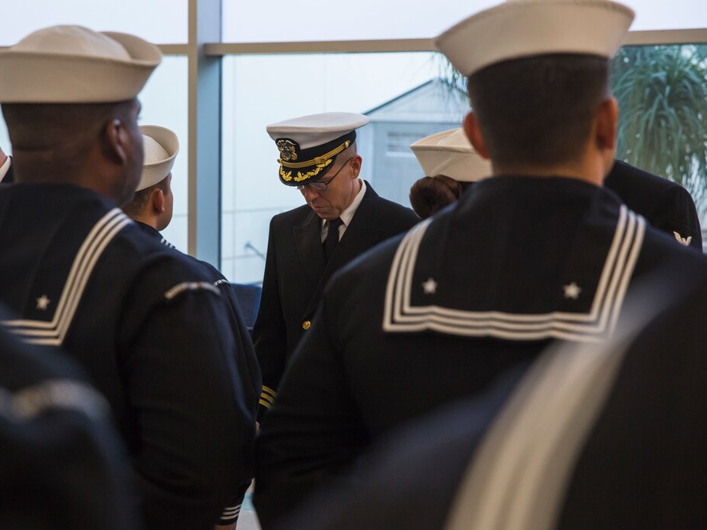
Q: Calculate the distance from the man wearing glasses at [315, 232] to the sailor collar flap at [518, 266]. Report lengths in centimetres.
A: 158.7
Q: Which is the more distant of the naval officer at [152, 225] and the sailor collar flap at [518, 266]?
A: naval officer
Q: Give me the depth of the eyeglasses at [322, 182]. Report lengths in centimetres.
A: 342.1
